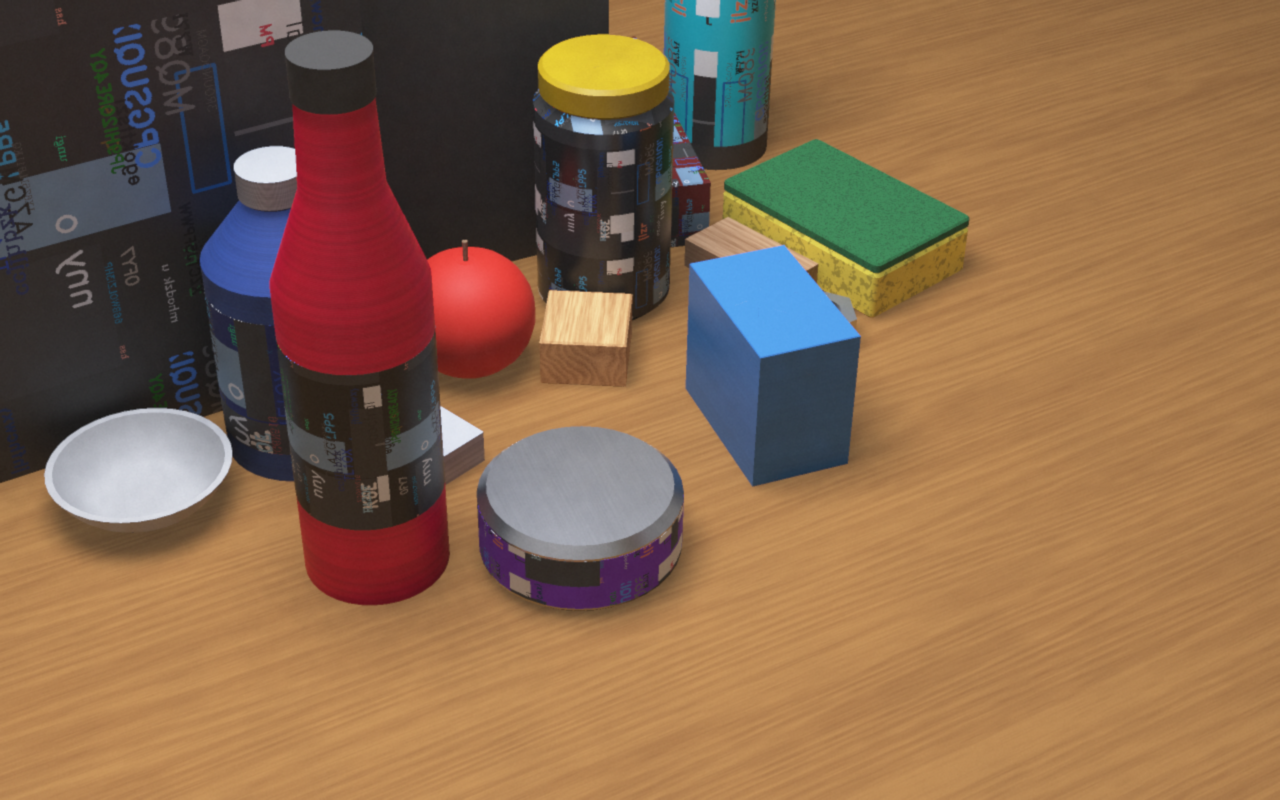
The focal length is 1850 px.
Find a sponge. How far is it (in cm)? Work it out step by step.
Location: (850, 224)
Edge pixels: (738, 174), (943, 278)
Apparent size = sqrt((943 - 738)^2 + (278 - 174)^2) = 230 px
Real size: about 12.0 cm
Depth = focal length * real size / apparent size = 1850 * 12.0 / 230 = 96.5 cm
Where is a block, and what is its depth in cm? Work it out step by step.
Location: (771, 364)
Edge pixels: (769, 482), (776, 247)
Apparent size = sqrt((776 - 769)^2 + (482 - 247)^2) = 235 px
Real size: about 10.7 cm
Depth = focal length * real size / apparent size = 1850 * 10.7 / 235 = 84.2 cm
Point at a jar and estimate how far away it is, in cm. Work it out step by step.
Location: (604, 169)
Edge pixels: (603, 35), (603, 292)
Apparent size = 292 - 35 = 257 px
Real size: about 12.1 cm
Depth = focal length * real size / apparent size = 1850 * 12.1 / 257 = 87.1 cm
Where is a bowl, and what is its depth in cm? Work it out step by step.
Location: (139, 469)
Edge pixels: (46, 485), (231, 456)
Apparent size = sqrt((231 - 46)^2 + (485 - 456)^2) = 187 px
Real size: about 7.7 cm
Depth = focal length * real size / apparent size = 1850 * 7.7 / 187 = 76.2 cm
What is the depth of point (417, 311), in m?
0.680
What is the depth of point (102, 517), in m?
0.757
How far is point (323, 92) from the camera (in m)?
0.626
